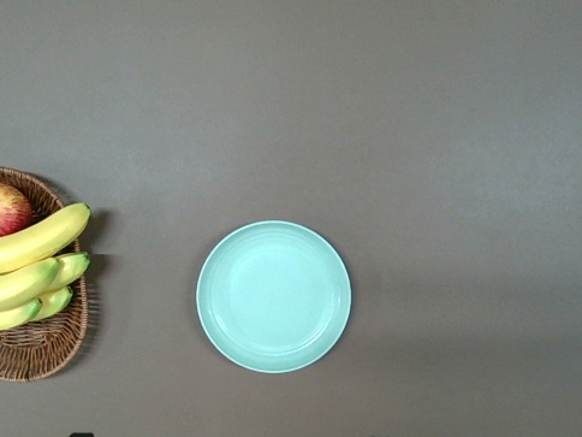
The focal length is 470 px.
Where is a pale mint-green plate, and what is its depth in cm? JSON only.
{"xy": [273, 285], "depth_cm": 61.9}
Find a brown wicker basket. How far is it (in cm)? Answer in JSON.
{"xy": [30, 352], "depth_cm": 63.7}
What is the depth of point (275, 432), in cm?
65.5
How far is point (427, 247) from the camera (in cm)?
61.0
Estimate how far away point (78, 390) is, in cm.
65.5
